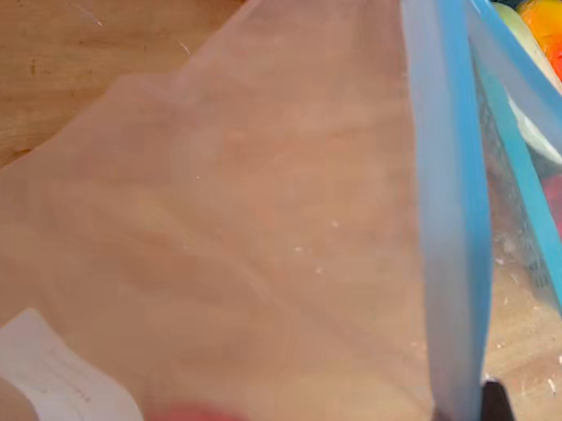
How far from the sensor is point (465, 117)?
3.46 inches

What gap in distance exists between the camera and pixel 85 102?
0.40 meters

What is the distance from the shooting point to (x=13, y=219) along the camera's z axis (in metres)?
0.38

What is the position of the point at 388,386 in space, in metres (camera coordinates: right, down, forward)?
(0.067, 0.098, 0.347)

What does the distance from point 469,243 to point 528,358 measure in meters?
0.31

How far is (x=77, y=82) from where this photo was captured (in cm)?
39.9

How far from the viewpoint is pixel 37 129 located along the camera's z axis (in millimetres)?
392

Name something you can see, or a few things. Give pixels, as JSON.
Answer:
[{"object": "bag", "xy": [225, 182]}]

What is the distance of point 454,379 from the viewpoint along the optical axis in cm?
8.5

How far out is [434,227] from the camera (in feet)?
0.30

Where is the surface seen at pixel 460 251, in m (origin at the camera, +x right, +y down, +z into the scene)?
(0.028, 0.006, 0.085)

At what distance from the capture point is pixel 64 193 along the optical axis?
378 millimetres

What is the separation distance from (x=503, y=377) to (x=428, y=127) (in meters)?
0.30
